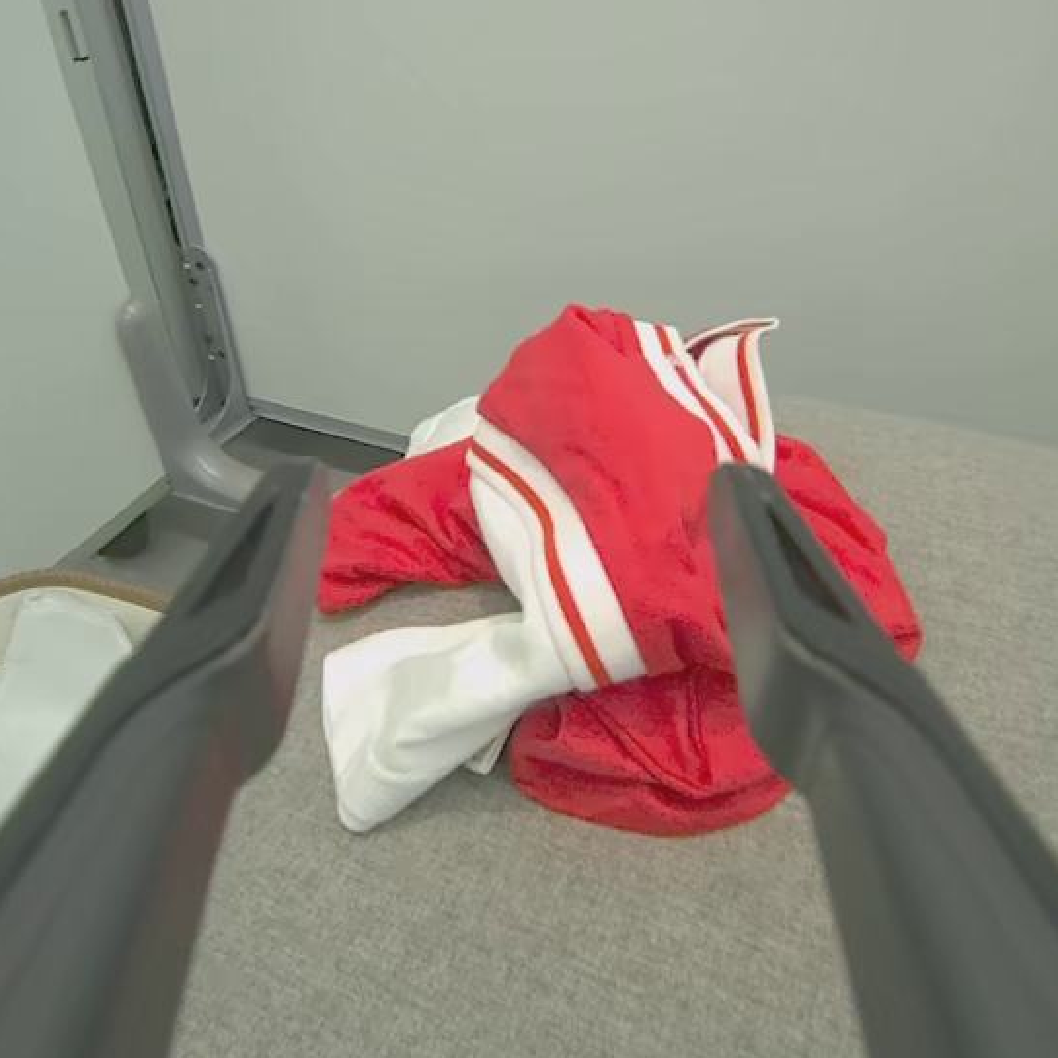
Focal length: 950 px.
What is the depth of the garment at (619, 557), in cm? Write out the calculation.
Actual span: about 14.4 cm
Edges: (616, 824), (623, 314)
Span in pixels = sqrt((623 - 616)^2 + (824 - 314)^2) = 510 px
Depth = focal length * actual span / span in pixels = 950 * 14.4 / 510 = 26.8 cm
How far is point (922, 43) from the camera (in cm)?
52.8
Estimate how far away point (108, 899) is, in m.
0.061
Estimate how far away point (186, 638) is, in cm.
7.8
